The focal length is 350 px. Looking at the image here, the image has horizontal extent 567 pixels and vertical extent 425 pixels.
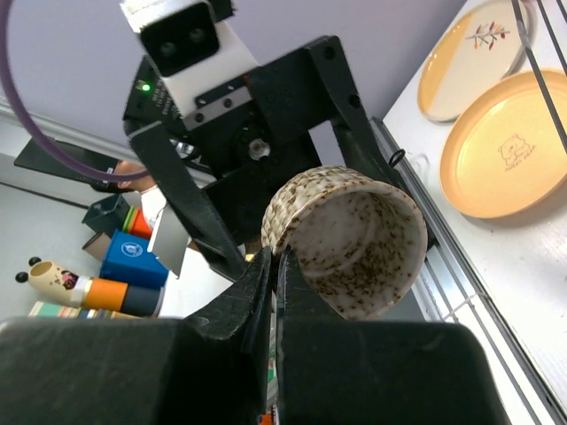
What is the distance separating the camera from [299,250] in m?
0.179

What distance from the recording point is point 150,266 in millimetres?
2547

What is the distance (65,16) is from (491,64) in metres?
0.732

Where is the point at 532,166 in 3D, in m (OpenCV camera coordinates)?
(0.294, -0.054, 0.417)

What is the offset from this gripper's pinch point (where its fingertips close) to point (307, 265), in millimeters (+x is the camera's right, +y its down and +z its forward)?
(15, 11, 37)

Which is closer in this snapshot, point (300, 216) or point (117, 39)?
point (300, 216)

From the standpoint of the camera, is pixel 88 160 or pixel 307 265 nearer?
pixel 307 265

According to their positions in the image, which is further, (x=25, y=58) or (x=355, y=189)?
(x=25, y=58)

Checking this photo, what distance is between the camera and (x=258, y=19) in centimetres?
65.3

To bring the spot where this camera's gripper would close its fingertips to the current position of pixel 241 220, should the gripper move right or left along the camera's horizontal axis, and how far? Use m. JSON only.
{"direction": "left", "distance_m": 0.028}

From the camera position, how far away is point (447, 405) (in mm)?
29

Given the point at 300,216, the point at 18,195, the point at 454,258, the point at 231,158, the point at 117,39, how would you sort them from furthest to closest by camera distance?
the point at 18,195
the point at 117,39
the point at 454,258
the point at 231,158
the point at 300,216

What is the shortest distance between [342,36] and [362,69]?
8.3 centimetres

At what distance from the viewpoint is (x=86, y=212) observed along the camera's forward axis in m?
2.784

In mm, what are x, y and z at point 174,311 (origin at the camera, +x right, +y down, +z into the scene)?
(-802, 699, 2405)

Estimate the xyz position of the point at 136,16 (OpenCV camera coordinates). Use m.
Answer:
(-0.077, -0.097, 0.171)

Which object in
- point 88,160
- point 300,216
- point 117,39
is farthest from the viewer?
point 88,160

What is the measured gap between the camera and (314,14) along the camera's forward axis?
2.152 ft

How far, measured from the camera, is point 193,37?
0.633ft

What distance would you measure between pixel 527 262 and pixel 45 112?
0.911 metres

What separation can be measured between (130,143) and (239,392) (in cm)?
16.5

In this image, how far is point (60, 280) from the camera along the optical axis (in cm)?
227.1

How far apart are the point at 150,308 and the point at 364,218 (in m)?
2.567

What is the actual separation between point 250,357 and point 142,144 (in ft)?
0.519

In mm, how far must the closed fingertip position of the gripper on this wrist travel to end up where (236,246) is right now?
46

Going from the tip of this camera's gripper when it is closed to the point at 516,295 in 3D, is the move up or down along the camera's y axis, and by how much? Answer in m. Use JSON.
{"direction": "down", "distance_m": 0.079}

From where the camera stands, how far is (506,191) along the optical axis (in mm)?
438
